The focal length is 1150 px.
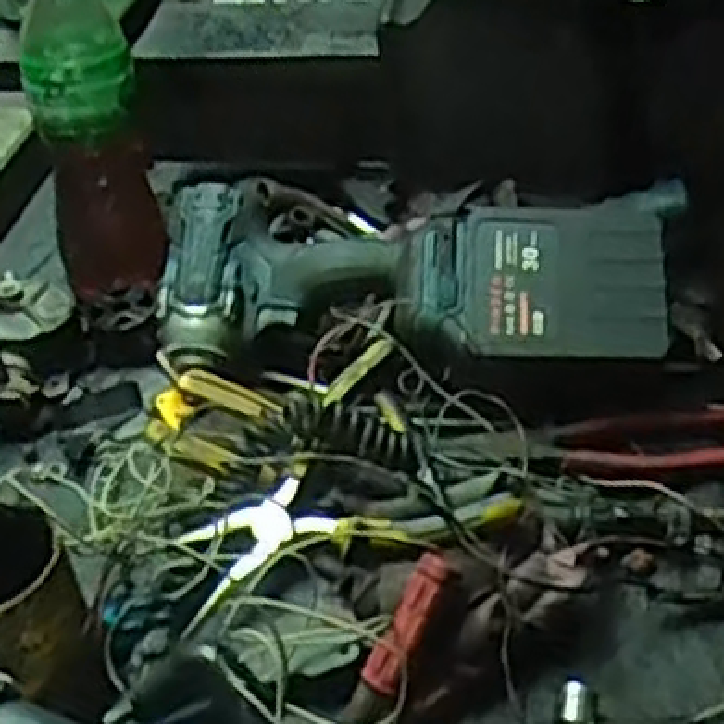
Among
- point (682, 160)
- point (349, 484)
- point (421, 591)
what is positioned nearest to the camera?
point (421, 591)

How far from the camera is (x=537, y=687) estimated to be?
0.620 metres

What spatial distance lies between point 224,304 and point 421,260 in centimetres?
13.1

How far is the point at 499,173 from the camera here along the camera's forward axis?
3.023 feet

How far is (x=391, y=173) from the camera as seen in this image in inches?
36.54

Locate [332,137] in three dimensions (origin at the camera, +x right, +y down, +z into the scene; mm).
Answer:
(-24, -181, 918)

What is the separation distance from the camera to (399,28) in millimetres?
833

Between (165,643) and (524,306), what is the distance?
294mm

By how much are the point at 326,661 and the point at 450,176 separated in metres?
0.444

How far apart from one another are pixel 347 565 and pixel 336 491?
4.4 cm

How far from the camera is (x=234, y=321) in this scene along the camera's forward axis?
2.484 feet

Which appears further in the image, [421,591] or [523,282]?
[523,282]

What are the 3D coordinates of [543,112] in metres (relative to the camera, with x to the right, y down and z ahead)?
(0.140, -0.192, 0.864)

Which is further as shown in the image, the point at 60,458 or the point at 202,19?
the point at 202,19

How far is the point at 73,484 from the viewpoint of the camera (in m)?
0.766

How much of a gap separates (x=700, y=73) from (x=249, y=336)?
0.395 m

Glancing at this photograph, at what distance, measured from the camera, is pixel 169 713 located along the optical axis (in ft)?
1.966

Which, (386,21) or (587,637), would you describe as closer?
(587,637)

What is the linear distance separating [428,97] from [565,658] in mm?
444

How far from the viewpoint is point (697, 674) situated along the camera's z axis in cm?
62.1

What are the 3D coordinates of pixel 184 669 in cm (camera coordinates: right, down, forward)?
(-8.8, 15.2, 59.4)

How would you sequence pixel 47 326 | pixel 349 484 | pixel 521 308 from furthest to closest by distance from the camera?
pixel 47 326, pixel 521 308, pixel 349 484

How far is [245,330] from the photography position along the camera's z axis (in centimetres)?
76.2
